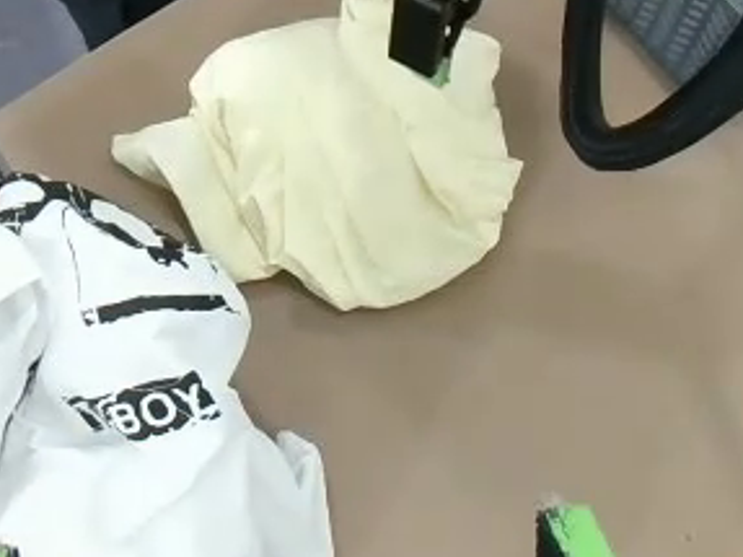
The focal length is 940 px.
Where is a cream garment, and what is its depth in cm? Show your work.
Pixel: (332, 169)
Edges: (251, 37), (456, 274)
Size in pixels = sqrt((456 - 251)^2 + (274 - 37)^2) = 313 px
Actual size ≈ 21.1 cm
Distance from the camera = focal length * actual size / size in pixels = 940 * 21.1 / 313 = 63.4 cm
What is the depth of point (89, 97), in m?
0.697
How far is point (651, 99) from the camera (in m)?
0.656
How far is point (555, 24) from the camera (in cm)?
68.3
